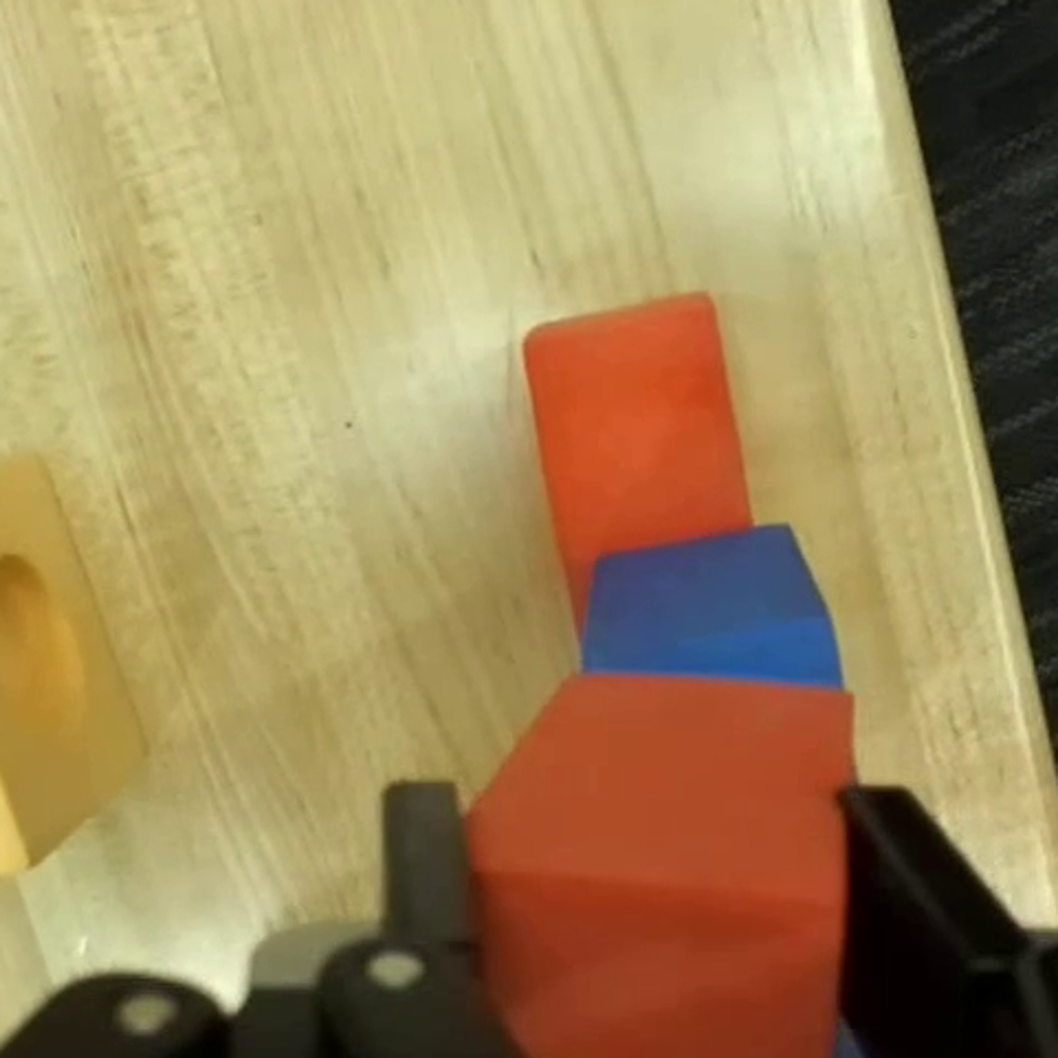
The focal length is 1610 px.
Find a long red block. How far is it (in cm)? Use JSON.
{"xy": [630, 390], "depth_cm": 29.9}
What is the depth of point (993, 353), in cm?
126.2
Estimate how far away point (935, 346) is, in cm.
32.5
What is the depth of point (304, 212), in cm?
33.9
